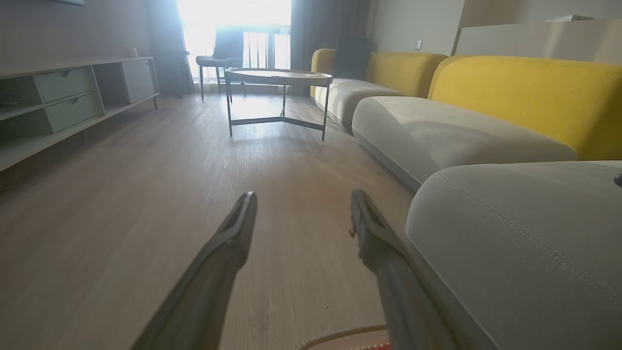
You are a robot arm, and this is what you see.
(1) Which is the far one, the spot at pixel (538, 151) or the spot at pixel (134, 138)?
(A) the spot at pixel (538, 151)
(B) the spot at pixel (134, 138)
Solution: (B) the spot at pixel (134, 138)
(2) What's the distance to the round coffee table near (279, 78) from the camera position?
(A) 2.9 m
(B) 5.7 m
(C) 1.5 m
Solution: (C) 1.5 m
(3) depth from camera for the spot at pixel (380, 140)
(A) 1.4 m
(B) 2.0 m
(C) 3.0 m
Solution: (A) 1.4 m
(4) How far into the scene is the spot at pixel (545, 136), counting from the camera?
(A) 0.5 m
(B) 1.0 m
Solution: (B) 1.0 m
(5) Which is closer to where the photo was taken from, the spot at pixel (143, 253) or the spot at pixel (101, 130)?
(A) the spot at pixel (101, 130)
(B) the spot at pixel (143, 253)
Solution: (B) the spot at pixel (143, 253)
(6) How far into the scene is the spot at pixel (221, 120), counting from the camera?
(A) 2.1 m
(B) 1.0 m
Solution: (A) 2.1 m
